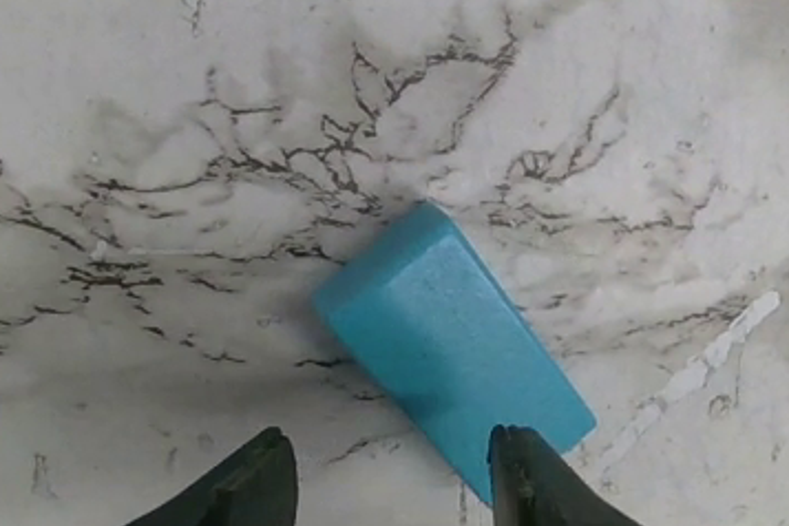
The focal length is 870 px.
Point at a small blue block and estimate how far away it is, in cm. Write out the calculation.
Position in the image: (418, 308)
Opposite edges: (398, 403), (516, 309)
Span in the image = √((516 − 398)² + (403 − 309)²) = 151 px
True span ≈ 2.8 cm
Depth = focal length × true span / span in the image = 870 × 2.8 / 151 = 16.1 cm
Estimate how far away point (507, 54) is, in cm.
15.8
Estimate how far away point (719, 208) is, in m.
0.185
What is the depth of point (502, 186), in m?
0.167
